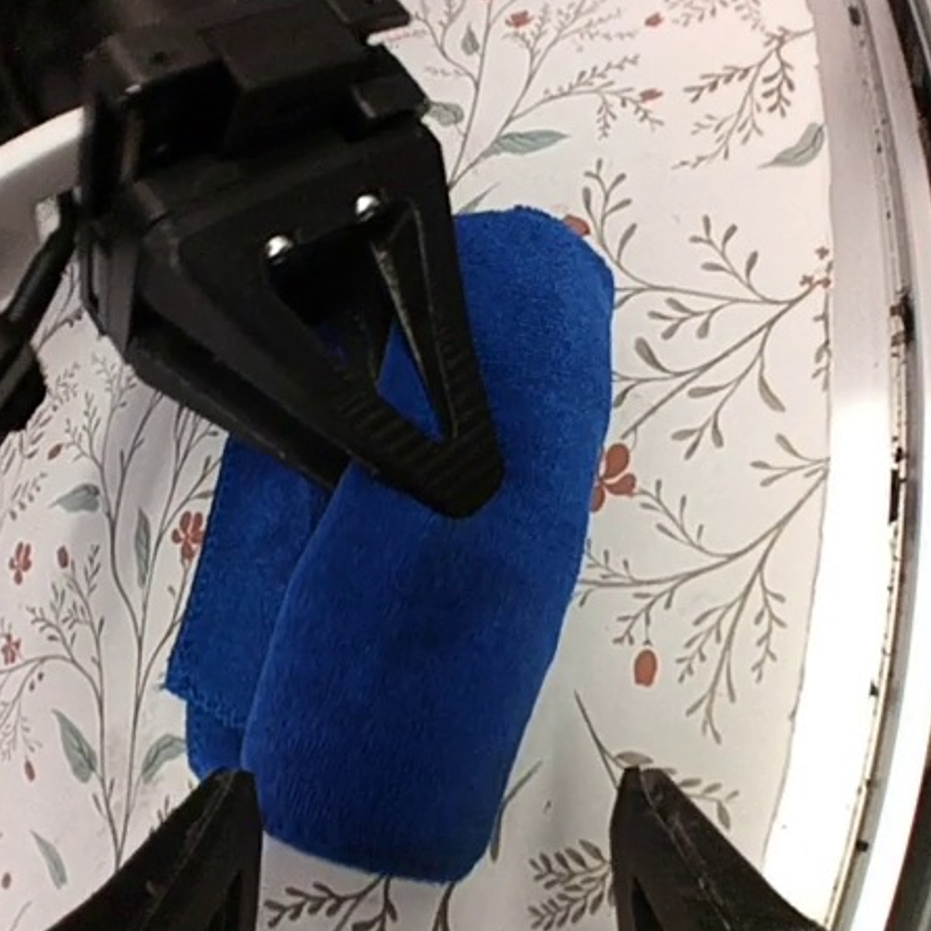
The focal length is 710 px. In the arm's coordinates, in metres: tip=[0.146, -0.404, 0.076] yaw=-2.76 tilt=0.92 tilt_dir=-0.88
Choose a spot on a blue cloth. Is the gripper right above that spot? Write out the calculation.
Blue cloth: at (414, 637)
Where the gripper would land: (547, 777)
Gap right in the image ≈ -0.014 m
Gap up in the image ≈ 0.029 m
Image right, in the arm's axes = (cos(yaw), sin(yaw)) = (cos(-2.76), sin(-2.76)) = (-0.928, -0.372)
Image up, in the arm's axes = (-sin(yaw), cos(yaw)) = (0.372, -0.928)
Move = gap right × image right + gap up × image up = -0.014 × (-0.928, -0.372) + 0.029 × (0.372, -0.928) = (0.024, -0.022) m
New position = tip + move = (0.146, -0.404) + (0.024, -0.022) = (0.170, -0.426) m
Distance to move = √(0.024² + (-0.022)²) = 0.033 m
Lined up (within 0.02 m)? 0.033 ≥ 0.02, so no
